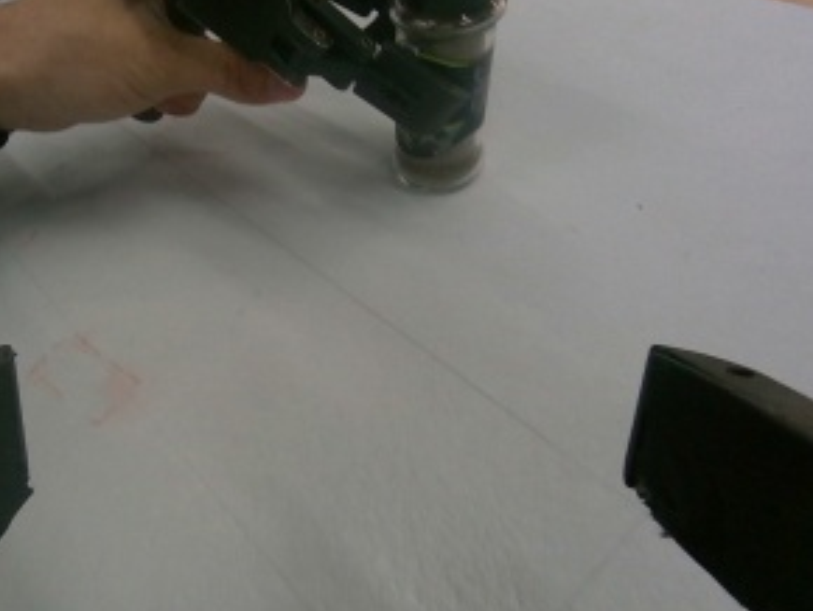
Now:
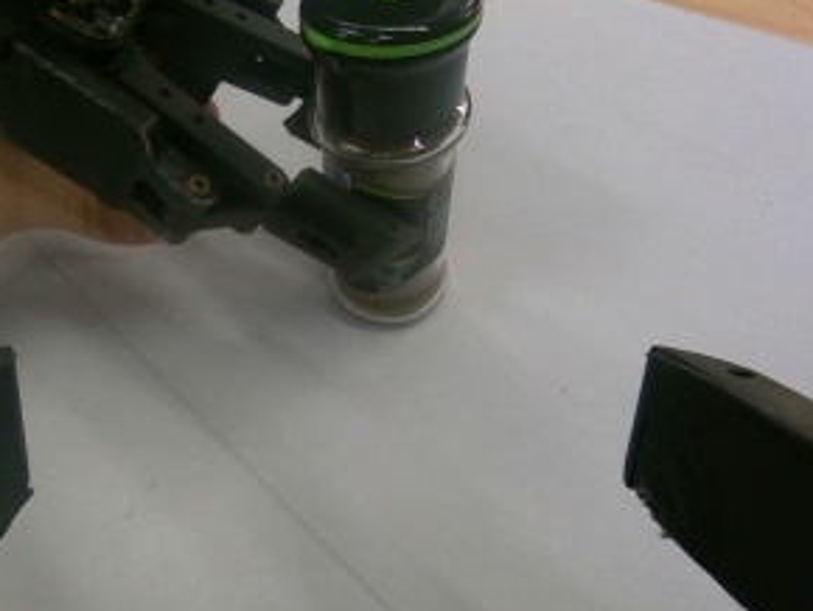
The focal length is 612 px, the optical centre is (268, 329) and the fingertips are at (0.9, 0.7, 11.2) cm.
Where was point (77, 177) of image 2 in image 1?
[228, 36]
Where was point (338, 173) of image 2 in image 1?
[408, 46]
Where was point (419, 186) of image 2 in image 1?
[467, 57]
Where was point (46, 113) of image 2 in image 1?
out of view
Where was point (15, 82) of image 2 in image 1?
out of view
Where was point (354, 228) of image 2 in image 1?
[420, 83]
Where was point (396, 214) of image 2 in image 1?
[451, 79]
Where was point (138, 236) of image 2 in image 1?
[261, 93]
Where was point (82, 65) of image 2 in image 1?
out of view
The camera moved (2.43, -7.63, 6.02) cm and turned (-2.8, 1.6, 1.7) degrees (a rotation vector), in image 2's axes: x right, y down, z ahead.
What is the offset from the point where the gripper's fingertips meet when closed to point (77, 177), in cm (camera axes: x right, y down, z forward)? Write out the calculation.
Match in image 1: (228, 36)
Lens distortion: small
Without the rotation = (228, 36) rotated by (2.8, -1.6, -1.7) degrees = (200, -1)
Disparity in y = -1 - 177 = -178 px
Pixels from centre = -1 - 329 = -330 px
Depth = (focal length · move down - pixels from centre · move ahead) / disparity = (612 · (-7.63) - (-330) · 6.02) / (-178) = (-4669.56 - (-1986.6)) / (-178) = -2682.96 / (-178) = 15.1 cm
Right of the camera = (x - centre x) · depth / focal length = (77 - 268) · 15.1 / 612 = -4.7 cm
Down from the camera = (y - centre y) · depth / focal length = (177 - 329) · 15.1 / 612 = -3.8 cm
From the fingertips = (right, down, depth) - fingertips = (-4.7, -3.8, 15.1) - (0.9, 0.7, 11.2) = (-5.6, -4.5, 3.9) cm
Between the fingers? no
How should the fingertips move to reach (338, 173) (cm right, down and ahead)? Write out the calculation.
Match in image 1: (408, 46)
Lens distortion: small
Without the rotation = (408, 46) rotated by (2.8, -1.6, -1.7) degrees = (384, 7)
Disparity in y = 7 - 173 = -166 px
Pixels from centre = 7 - 329 = -322 px
Depth = (focal length · move down - pixels from centre · move ahead) / disparity = (612 · (-7.63) - (-322) · 6.02) / (-166) = (-4669.56 - (-1938.44)) / (-166) = -2731.12 / (-166) = 16.5 cm
Right of the camera = (x - centre x) · depth / focal length = (338 - 268) · 16.5 / 612 = 1.9 cm
Down from the camera = (y - centre y) · depth / focal length = (173 - 329) · 16.5 / 612 = -4.2 cm
From the fingertips = (right, down, depth) - fingertips = (1.9, -4.2, 16.5) - (0.9, 0.7, 11.2) = (1.0, -4.9, 5.3) cm
Between the fingers? no
